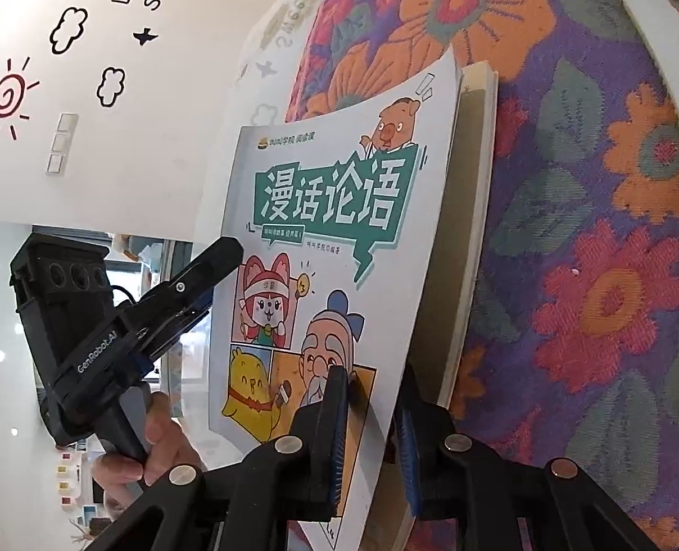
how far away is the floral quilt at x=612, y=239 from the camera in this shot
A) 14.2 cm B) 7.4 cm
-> B
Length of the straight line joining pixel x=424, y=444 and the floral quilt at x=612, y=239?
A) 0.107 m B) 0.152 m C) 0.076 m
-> C
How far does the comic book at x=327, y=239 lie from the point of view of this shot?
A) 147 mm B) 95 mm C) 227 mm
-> A
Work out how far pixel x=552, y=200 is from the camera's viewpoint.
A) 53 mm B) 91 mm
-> B
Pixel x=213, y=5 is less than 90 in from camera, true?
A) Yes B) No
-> A
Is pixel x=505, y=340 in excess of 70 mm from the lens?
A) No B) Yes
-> B
